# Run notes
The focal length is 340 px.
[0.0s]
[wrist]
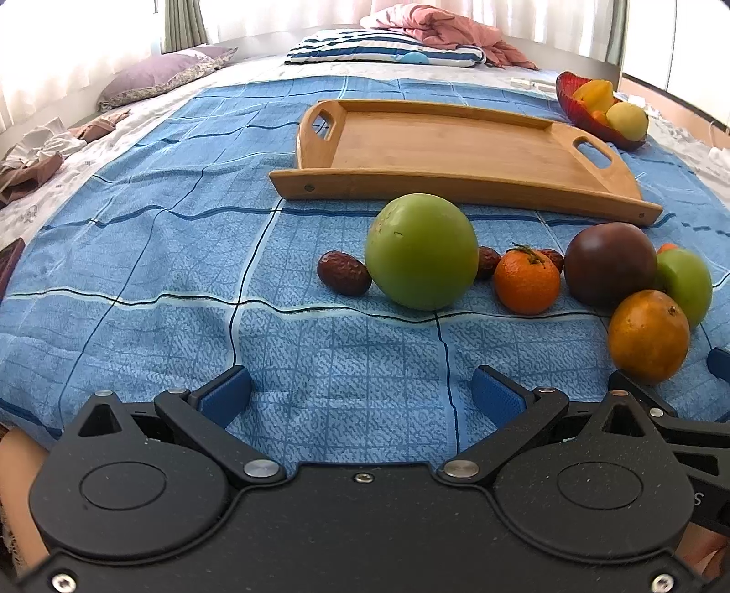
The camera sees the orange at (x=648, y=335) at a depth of 127 mm.
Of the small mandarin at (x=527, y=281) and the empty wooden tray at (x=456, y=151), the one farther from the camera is the empty wooden tray.
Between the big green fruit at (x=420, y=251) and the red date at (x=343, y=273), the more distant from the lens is the red date.
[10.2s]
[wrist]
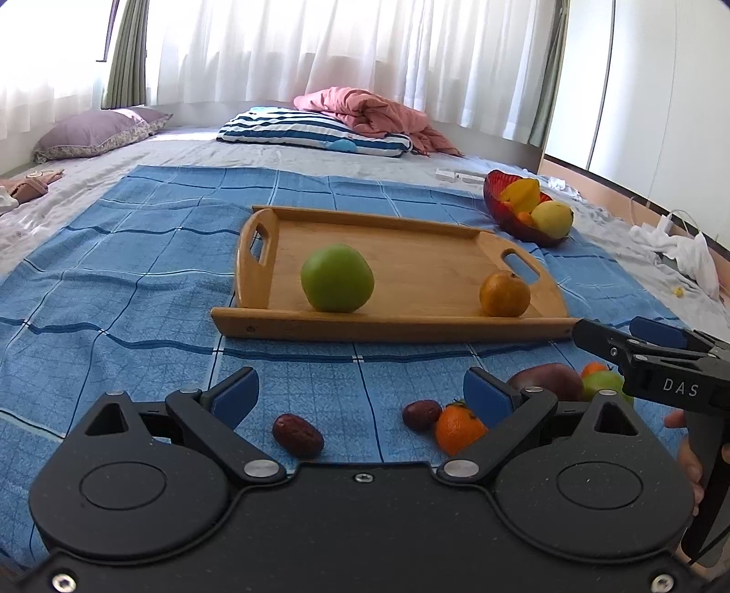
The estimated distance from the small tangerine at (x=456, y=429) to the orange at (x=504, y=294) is 168 mm.
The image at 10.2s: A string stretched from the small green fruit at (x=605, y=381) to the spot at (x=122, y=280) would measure 447 mm.
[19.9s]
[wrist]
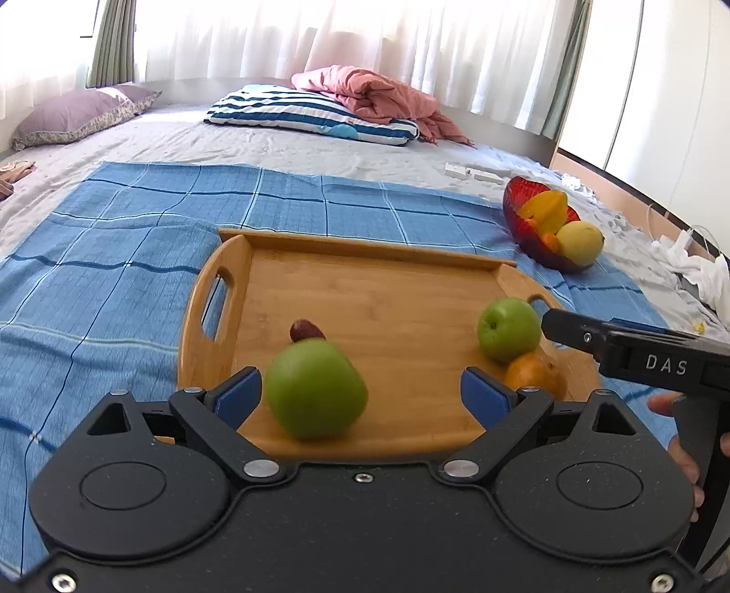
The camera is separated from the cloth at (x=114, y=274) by 281 mm.
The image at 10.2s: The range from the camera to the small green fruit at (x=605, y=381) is 205 mm.
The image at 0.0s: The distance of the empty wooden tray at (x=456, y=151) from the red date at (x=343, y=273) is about 234 mm.
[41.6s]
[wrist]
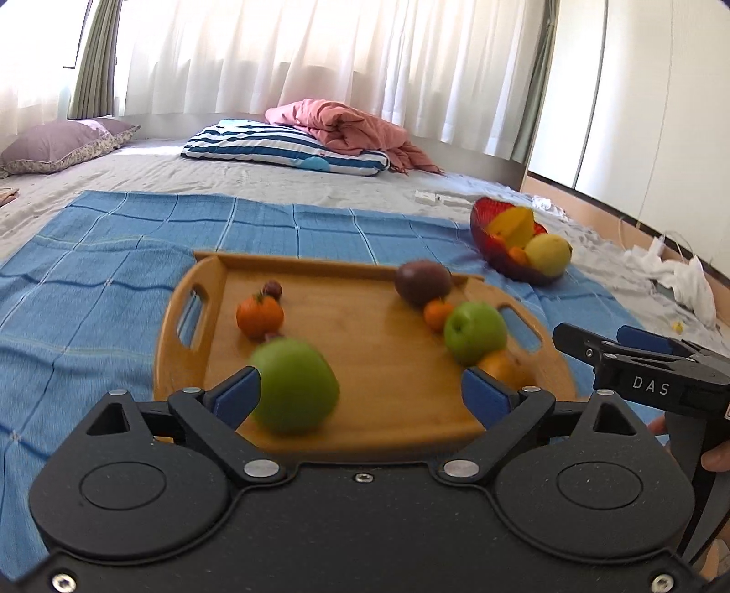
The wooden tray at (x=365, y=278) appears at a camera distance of 416 mm.
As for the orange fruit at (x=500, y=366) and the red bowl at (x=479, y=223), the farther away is the red bowl.
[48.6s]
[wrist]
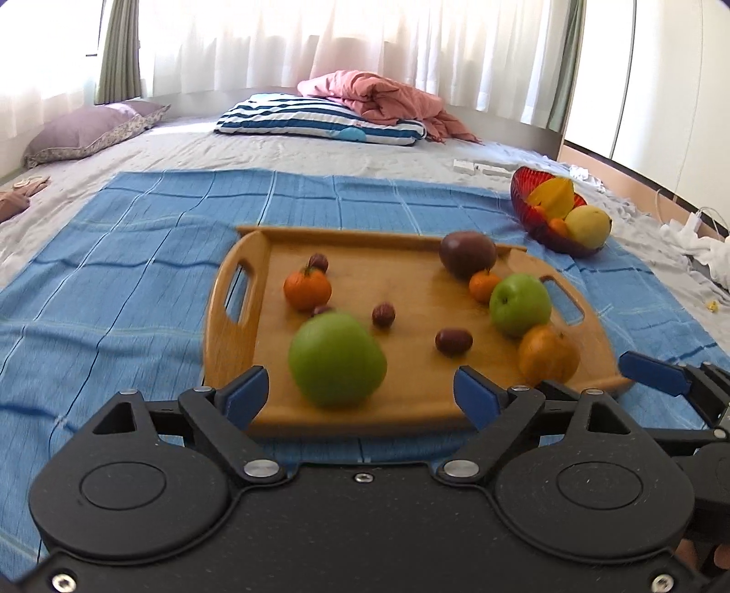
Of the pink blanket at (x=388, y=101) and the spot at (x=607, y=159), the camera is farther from the spot at (x=607, y=159).
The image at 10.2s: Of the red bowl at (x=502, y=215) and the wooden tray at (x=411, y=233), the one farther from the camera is the red bowl.
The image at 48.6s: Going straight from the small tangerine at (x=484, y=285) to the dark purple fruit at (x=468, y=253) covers 41 mm.
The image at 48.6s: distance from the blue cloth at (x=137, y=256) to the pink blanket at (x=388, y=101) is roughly 962 mm
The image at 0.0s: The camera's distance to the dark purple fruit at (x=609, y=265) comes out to 155 mm.
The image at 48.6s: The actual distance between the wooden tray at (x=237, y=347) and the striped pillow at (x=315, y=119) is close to 962 mm.
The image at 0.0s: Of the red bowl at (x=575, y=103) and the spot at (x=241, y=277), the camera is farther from the red bowl at (x=575, y=103).
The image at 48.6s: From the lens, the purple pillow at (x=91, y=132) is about 804 mm away.
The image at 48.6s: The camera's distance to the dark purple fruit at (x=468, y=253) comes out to 349 mm.
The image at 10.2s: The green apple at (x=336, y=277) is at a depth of 266 mm.
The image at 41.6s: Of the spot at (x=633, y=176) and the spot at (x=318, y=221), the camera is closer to the spot at (x=318, y=221).
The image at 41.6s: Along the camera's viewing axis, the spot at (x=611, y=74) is 968 mm out.
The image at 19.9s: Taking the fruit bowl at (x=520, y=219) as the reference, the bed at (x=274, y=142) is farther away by 315 mm.
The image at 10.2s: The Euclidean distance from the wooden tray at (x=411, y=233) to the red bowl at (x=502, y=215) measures 244 mm.
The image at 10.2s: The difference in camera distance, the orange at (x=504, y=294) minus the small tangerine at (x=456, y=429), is 124 mm.
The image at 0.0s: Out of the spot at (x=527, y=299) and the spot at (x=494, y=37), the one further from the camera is the spot at (x=494, y=37).
